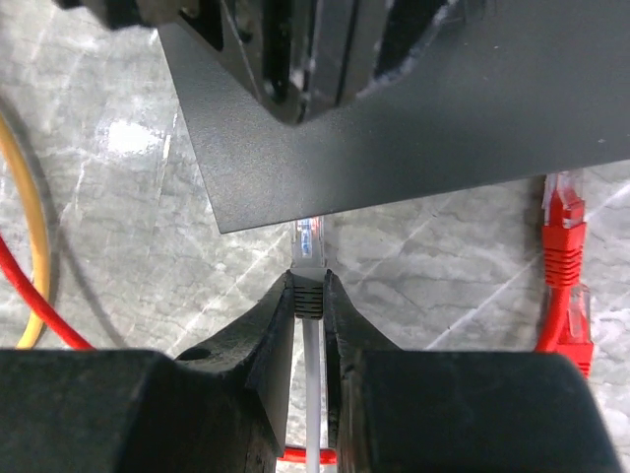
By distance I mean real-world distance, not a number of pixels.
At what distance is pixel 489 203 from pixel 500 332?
0.05 meters

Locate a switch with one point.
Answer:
(472, 108)

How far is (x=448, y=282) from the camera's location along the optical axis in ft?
0.49

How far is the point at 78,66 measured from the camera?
0.470ft

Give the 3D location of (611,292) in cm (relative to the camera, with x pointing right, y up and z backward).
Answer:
(10.8, -2.2, -14.3)

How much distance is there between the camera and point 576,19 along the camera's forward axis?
9.7cm

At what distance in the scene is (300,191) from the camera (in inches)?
4.80

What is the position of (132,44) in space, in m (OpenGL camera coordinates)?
(-0.069, 0.068, -0.138)

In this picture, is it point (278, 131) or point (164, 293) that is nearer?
point (278, 131)

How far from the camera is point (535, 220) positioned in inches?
5.46

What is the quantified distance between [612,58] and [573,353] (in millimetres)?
100

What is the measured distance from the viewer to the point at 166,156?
0.15 metres

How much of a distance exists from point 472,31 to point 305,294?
0.10 m

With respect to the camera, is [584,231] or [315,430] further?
[315,430]

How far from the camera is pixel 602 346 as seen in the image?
5.92 inches

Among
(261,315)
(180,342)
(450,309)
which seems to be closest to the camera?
(261,315)

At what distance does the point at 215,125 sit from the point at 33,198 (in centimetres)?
10.1

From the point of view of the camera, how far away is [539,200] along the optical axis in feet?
0.45
